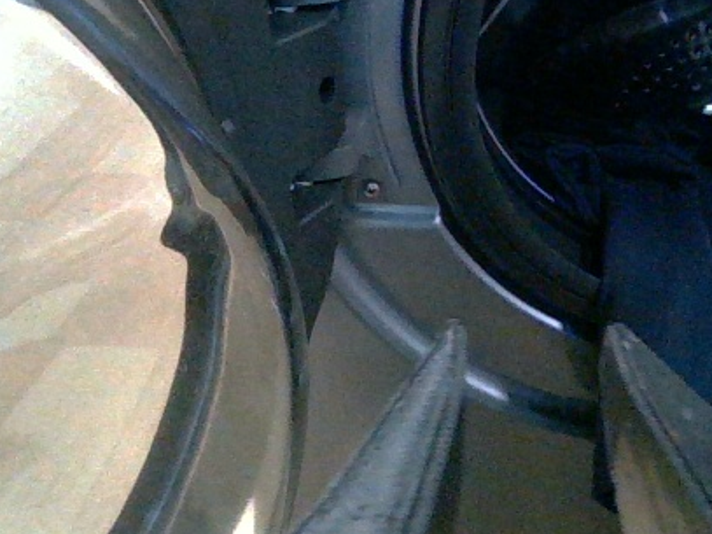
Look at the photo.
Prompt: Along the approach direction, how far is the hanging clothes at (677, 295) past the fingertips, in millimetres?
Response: Roughly 264 millimetres.

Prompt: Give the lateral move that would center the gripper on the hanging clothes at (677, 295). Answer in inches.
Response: From here, 5 inches right.

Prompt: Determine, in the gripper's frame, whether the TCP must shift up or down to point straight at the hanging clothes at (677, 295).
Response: It's down.

